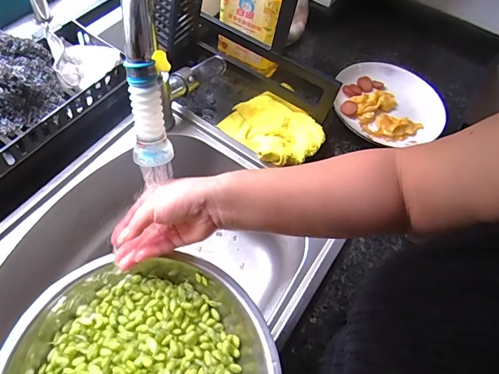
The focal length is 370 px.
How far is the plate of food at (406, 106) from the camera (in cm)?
66.8
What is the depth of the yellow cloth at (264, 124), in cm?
62.6
